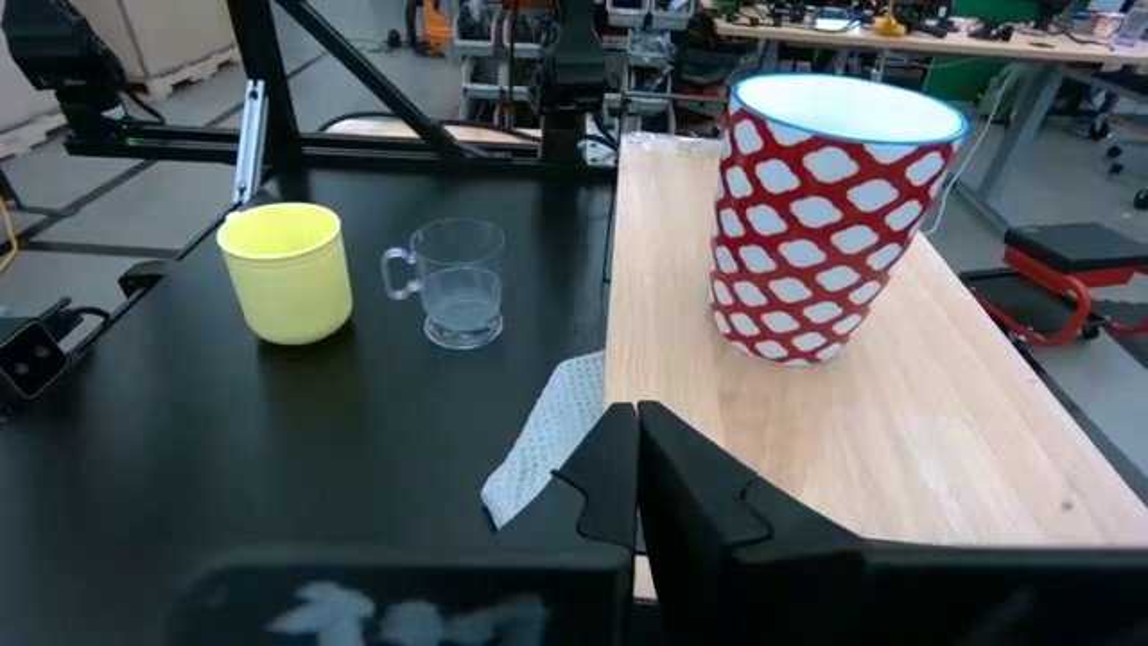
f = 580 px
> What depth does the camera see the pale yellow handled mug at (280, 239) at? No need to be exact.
Approximately 46 centimetres.
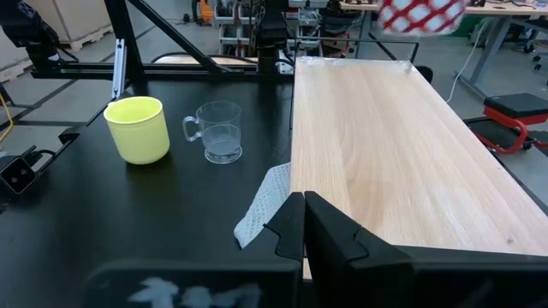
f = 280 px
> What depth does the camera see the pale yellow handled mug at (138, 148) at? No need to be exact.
Approximately 44 centimetres.
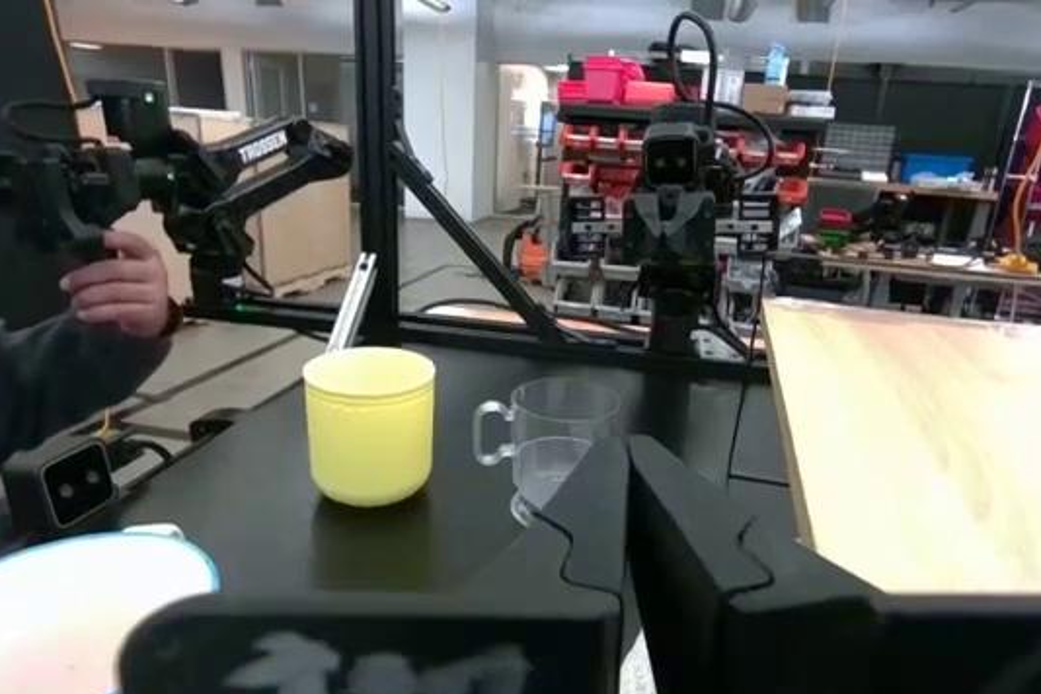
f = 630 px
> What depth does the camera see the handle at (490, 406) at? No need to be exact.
Approximately 42 centimetres.
